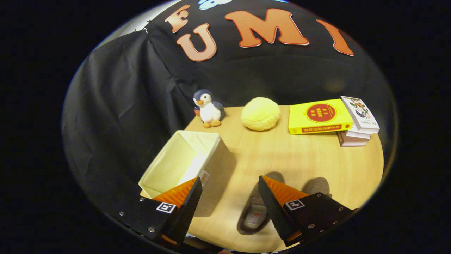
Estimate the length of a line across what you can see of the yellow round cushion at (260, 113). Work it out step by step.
Real span ≈ 15.5 cm
Edge pixels: (242, 109), (279, 119)
Apparent span = √((279 - 242)² + (119 - 109)²) = 38 px
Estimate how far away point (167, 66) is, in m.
0.765
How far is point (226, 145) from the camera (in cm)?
49.2
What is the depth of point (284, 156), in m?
0.359
